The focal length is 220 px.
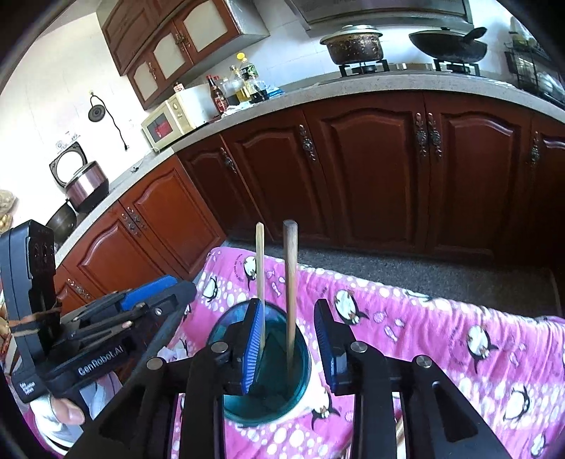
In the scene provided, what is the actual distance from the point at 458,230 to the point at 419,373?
87.8 cm

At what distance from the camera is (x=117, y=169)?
3.711ft

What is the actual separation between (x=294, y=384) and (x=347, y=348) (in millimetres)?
128

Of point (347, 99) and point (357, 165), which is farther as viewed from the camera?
point (357, 165)

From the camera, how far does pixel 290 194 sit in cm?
94.3

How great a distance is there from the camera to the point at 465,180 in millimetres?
510

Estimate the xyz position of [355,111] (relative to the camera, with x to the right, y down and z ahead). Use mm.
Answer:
(221, -434, 552)

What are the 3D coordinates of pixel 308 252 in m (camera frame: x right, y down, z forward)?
(0.129, 0.006, 1.185)

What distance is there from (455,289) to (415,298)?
740 mm

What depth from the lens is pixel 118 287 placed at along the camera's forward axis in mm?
849

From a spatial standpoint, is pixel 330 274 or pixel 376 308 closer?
pixel 376 308

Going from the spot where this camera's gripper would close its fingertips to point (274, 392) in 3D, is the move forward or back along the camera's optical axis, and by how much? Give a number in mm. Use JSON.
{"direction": "forward", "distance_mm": 54}

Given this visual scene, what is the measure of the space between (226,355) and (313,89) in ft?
2.362

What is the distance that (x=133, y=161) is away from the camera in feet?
4.022

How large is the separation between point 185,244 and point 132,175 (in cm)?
51.2

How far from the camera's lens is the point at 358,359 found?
0.225 ft

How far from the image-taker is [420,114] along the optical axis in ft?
1.488

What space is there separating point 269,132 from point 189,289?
0.758 m

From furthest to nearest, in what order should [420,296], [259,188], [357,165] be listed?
1. [259,188]
2. [357,165]
3. [420,296]

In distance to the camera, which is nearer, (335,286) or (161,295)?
(161,295)

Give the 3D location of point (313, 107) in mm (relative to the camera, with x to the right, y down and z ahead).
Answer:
(95, -470, 599)

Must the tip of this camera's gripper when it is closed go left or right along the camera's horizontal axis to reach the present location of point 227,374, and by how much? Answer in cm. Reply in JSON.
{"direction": "left", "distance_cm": 2.1}

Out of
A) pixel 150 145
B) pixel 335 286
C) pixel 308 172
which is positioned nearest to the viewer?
pixel 335 286

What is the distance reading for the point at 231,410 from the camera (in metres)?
0.169

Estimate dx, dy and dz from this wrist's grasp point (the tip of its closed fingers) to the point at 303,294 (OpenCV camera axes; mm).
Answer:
(28, 29, 194)

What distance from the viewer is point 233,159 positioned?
91.9 cm

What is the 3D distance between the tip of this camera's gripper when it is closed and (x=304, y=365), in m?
0.076
